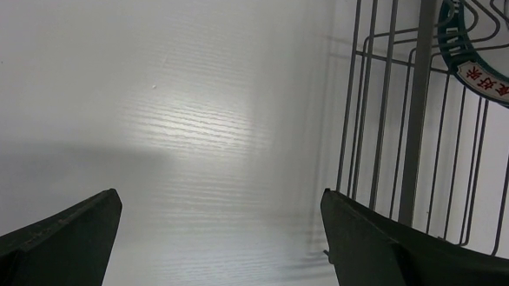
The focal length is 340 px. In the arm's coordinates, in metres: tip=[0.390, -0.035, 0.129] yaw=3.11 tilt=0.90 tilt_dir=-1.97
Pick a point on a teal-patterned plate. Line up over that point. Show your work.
Teal-patterned plate: at (474, 42)
Where the gripper would land: (160, 172)
Offset right in the picture ≈ 0.307 m
Offset up in the picture ≈ 0.120 m
Picture right, in the arm's axes = (cos(yaw), sin(yaw)) = (cos(3.11), sin(3.11)) = (-1.000, 0.032)
Picture up, in the arm's axes = (-sin(yaw), cos(yaw)) = (-0.032, -1.000)
Move = offset right × picture right + offset up × picture up = 0.307 × (-1.000, 0.032) + 0.120 × (-0.032, -1.000) = (-0.311, -0.110) m
Goal = tip + move = (0.390, -0.035) + (-0.311, -0.110) = (0.079, -0.145) m
Length of the move = √((-0.311)² + (-0.110)²) = 0.330 m
Already lined up (within 0.02 m)? 0.330 ≥ 0.02, so no
